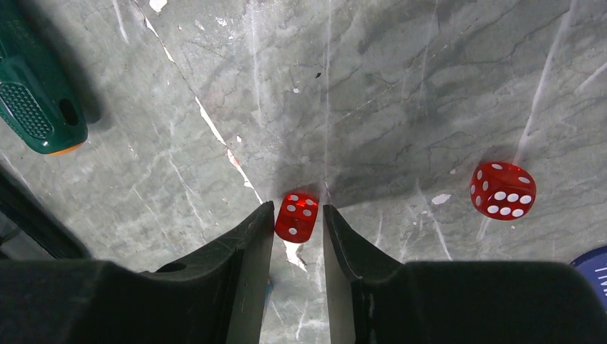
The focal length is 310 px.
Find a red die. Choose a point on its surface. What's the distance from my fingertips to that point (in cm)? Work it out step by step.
Where the fingertips would meet: at (297, 209), depth ≈ 14.9 cm
Red die: at (502, 184), depth ≈ 11.7 cm
Ahead = object depth - fingertip depth = 11.7 - 14.9 = -3.2 cm
Right of the fingertips ≈ 7.9 cm
Down from the fingertips ≈ -1.3 cm
Distance = sqrt(ahead^2 + right^2 + down^2) = sqrt((-3.2)^2 + 7.9^2 + (-1.3)^2) = 8.6 cm
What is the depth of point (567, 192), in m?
0.131
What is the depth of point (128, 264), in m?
0.213
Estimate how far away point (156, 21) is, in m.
0.118
